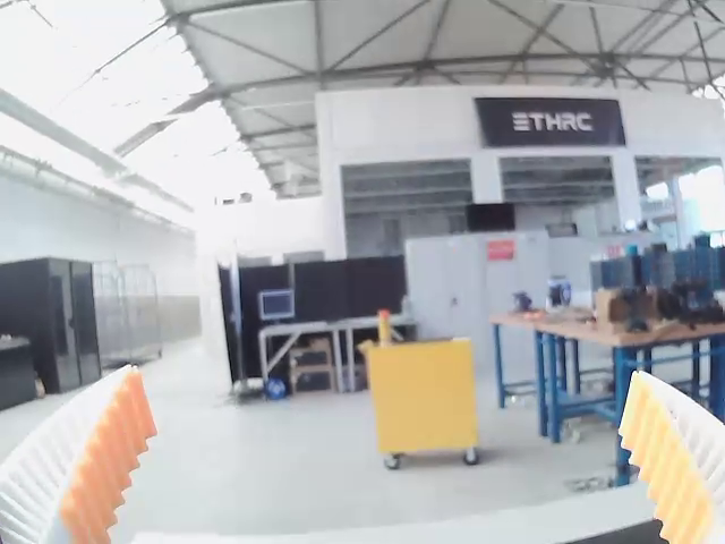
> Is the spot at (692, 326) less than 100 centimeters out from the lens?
No
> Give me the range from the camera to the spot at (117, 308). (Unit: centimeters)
817.8 centimeters
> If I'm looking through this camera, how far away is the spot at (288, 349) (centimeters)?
753.6 centimeters
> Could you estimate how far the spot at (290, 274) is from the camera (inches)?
304.2 inches
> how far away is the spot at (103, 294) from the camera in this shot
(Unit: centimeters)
794.3 centimeters
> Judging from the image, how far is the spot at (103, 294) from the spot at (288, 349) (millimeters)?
2884 millimeters
